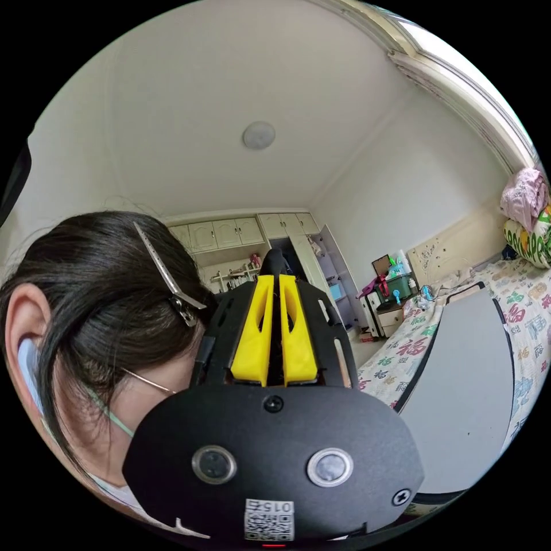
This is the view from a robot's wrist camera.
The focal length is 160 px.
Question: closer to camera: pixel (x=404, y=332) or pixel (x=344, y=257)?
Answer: pixel (x=404, y=332)

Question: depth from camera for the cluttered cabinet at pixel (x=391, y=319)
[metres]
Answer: 1.99 metres

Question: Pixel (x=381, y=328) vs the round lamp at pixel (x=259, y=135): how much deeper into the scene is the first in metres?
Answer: 0.56 metres

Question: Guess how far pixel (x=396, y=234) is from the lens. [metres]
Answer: 2.26 metres

